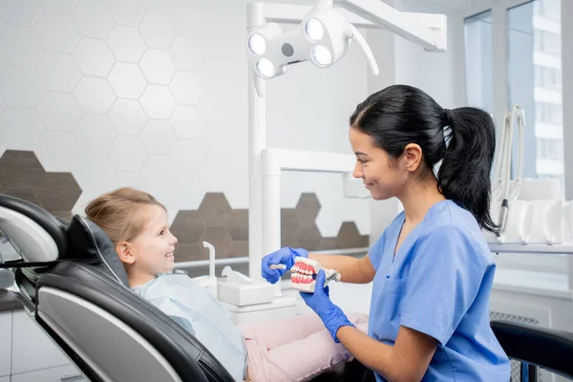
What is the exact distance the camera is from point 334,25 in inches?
47.3

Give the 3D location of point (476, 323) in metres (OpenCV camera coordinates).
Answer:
(0.41, 0.28, 1.08)

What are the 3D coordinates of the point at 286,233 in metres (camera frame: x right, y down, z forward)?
(0.00, 0.20, 2.37)

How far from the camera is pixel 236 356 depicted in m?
1.26

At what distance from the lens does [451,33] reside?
270 centimetres

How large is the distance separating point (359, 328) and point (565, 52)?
149 cm

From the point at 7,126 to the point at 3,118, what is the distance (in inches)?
1.1

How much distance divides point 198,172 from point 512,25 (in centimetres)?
170

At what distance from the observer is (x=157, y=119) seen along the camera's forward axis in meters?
2.03

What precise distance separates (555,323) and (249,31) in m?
1.61

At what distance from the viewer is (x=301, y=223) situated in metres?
2.43

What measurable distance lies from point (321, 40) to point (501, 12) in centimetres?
167

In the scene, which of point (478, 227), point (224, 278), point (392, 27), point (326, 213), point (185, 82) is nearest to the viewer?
point (478, 227)

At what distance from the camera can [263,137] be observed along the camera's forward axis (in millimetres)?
1587

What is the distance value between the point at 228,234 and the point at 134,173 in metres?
0.48

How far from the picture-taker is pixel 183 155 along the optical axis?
2094 mm

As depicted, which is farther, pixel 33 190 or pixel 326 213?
pixel 326 213

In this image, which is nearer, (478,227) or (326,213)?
(478,227)

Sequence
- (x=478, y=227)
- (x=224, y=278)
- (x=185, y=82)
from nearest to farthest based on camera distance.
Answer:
(x=478, y=227) → (x=224, y=278) → (x=185, y=82)

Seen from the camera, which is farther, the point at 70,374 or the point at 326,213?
the point at 326,213

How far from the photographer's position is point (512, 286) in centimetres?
215

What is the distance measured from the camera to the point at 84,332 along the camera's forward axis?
765 millimetres

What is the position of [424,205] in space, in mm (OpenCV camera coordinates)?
(328, 35, 1198)
